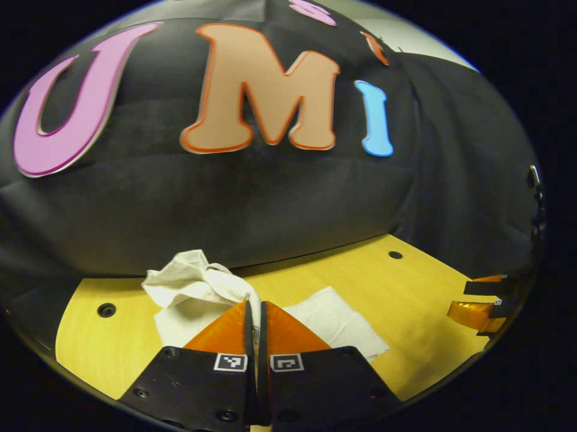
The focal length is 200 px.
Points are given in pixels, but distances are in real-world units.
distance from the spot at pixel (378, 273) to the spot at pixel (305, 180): 33.0 centimeters
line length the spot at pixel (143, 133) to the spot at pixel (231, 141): 12.8 centimeters
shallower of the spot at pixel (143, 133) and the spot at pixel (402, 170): The spot at pixel (143, 133)
